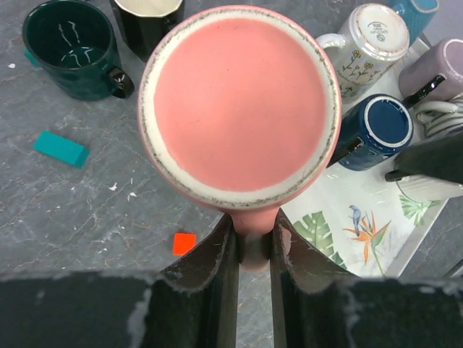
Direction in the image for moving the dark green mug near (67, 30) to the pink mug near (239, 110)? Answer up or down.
down
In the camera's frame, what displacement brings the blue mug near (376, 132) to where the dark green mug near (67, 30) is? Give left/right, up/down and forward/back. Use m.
left: 0.375 / up: 0.118 / back: 0.022
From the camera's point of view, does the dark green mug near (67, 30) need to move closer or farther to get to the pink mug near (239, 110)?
closer
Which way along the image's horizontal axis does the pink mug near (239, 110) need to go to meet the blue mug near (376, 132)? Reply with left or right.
right
